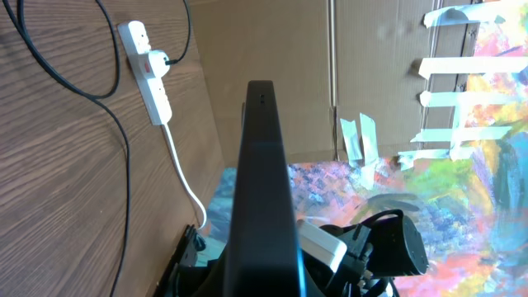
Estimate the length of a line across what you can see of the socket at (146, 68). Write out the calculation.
Actual span ~ 20.5 cm
Endpoints: (130, 21), (165, 123)
Apparent span = sqrt((165 - 130)**2 + (123 - 21)**2) = 108 px
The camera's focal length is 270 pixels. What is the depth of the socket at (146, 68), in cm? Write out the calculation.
Distance = focal length * actual span / apparent span = 270 * 20.5 / 108 = 51.2 cm
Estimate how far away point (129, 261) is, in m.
0.47
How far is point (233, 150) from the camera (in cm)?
105.7
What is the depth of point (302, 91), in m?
0.93
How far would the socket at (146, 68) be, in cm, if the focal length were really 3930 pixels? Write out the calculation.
Distance = focal length * actual span / apparent span = 3930 * 20.5 / 108 = 746.0 cm
